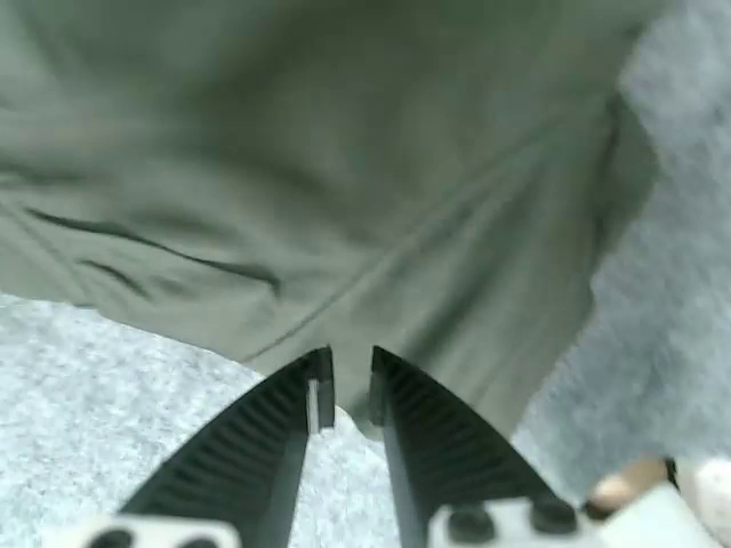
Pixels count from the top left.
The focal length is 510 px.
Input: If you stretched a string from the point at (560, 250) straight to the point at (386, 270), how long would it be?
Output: 5.6 cm.
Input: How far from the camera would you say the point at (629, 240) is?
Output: 16.5 cm.
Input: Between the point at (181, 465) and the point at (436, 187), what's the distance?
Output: 10.7 cm.
